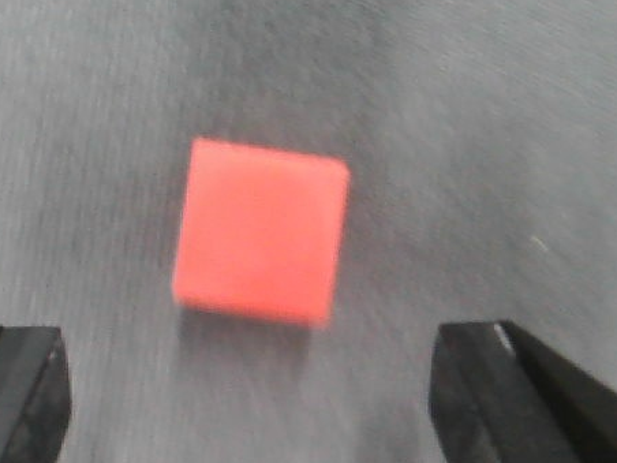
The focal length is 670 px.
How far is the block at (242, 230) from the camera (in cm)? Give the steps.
Actual span ≈ 3.5 cm
Endpoints: (181, 221), (341, 245)
Span in pixels = √((341 − 181)² + (245 − 221)²) = 162 px
Depth = focal length × actual span ÷ span in pixels = 670 × 3.5 ÷ 162 = 14.5 cm
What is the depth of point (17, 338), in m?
0.106
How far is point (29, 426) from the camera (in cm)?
9.4
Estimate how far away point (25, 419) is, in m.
0.092
